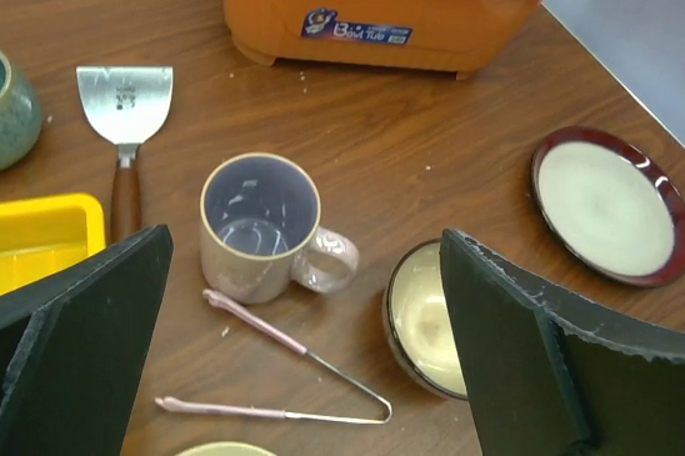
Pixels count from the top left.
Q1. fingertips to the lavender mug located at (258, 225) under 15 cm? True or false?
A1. False.

